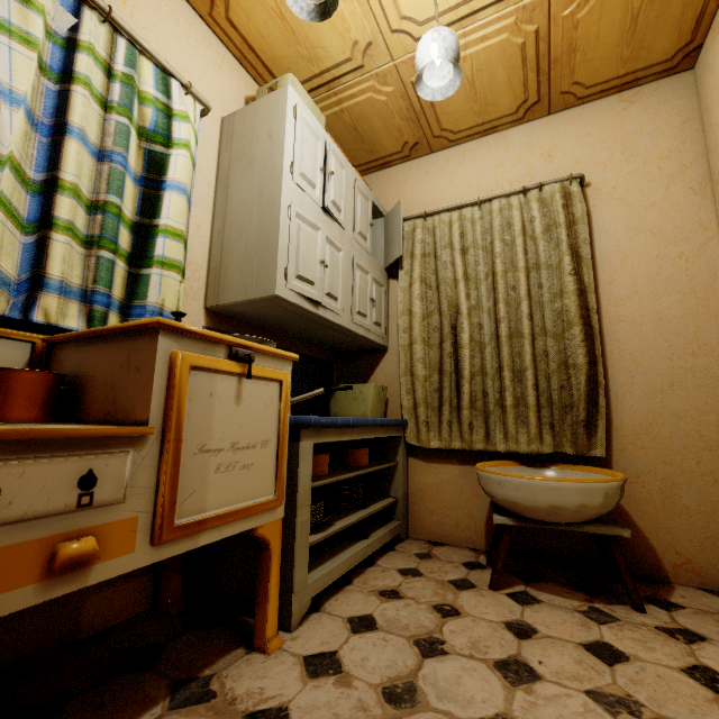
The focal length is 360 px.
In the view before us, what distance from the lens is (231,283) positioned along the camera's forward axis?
179cm

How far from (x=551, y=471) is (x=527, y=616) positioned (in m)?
0.88

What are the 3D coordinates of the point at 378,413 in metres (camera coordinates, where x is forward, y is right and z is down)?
(2.50, 0.13, 0.38)

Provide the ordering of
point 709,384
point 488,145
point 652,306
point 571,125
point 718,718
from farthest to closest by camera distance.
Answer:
point 488,145 → point 571,125 → point 652,306 → point 709,384 → point 718,718

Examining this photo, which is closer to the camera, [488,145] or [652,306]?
[652,306]

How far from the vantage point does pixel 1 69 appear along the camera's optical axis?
1.10 meters

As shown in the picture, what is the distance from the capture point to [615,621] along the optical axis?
58.4 inches

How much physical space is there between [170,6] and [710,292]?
318 cm

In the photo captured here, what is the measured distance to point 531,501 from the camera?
1.63 m

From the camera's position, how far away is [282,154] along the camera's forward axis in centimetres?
176

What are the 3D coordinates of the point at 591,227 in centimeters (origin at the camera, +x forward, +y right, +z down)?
(228, 147, -84)

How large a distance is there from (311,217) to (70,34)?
3.60ft

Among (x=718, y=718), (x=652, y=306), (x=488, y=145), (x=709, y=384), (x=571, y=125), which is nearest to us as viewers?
(x=718, y=718)

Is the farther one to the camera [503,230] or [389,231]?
[389,231]

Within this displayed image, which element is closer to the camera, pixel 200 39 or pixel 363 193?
pixel 200 39

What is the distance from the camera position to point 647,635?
1392 mm

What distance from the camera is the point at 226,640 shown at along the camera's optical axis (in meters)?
1.31

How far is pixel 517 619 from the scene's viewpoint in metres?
1.48

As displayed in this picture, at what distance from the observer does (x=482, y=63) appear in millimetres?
2160

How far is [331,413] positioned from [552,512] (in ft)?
4.68

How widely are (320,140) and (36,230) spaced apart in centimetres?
146

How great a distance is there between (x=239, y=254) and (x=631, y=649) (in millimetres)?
2284

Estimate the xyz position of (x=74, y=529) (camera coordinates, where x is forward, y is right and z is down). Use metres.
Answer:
(0.76, -0.60, 0.36)
